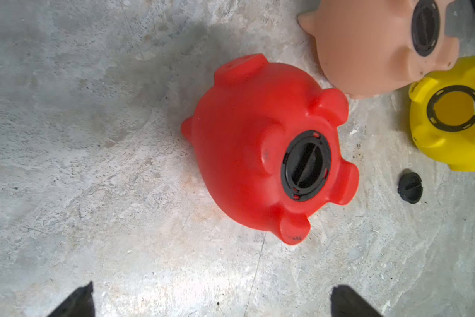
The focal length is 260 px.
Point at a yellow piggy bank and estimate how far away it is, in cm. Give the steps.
Location: (470, 106)
Opposite edges: (468, 57), (473, 171)
Apparent size = sqrt((473 - 468)^2 + (171 - 57)^2) = 114 px
Physical size: about 11.7 cm
Distance = focal length * physical size / apparent size = 260 * 11.7 / 114 = 26.7 cm
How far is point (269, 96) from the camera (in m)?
0.154
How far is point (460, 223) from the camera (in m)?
0.376
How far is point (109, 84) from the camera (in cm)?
21.3
